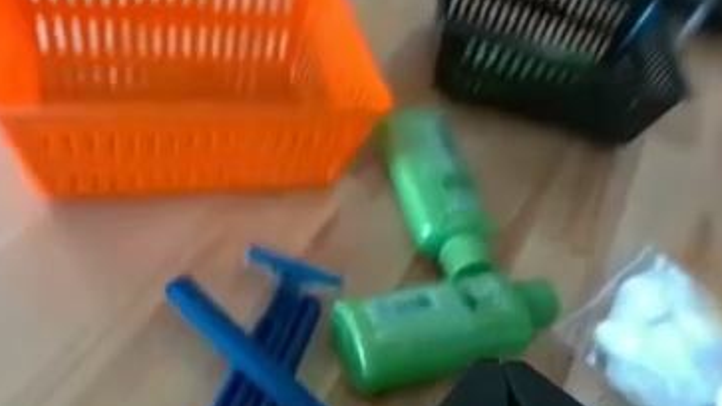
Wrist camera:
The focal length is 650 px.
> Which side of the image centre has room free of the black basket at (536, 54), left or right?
Left
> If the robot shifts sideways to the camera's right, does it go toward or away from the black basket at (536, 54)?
Toward
